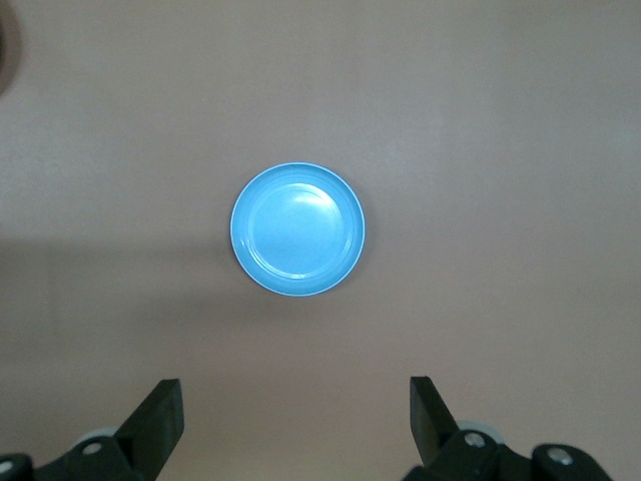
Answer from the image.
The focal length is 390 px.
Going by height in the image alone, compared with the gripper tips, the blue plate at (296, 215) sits higher.
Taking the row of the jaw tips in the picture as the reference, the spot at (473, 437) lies below it.
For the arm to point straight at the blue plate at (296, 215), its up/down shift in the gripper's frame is 5 cm up.
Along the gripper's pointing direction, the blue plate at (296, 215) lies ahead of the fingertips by 43 cm.
